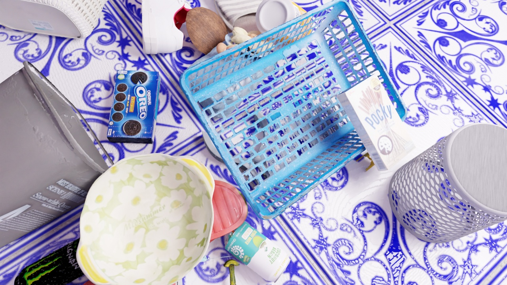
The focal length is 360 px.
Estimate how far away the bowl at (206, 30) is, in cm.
75.3
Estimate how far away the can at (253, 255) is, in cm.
58.8
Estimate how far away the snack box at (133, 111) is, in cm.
69.5
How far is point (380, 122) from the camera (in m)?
0.608
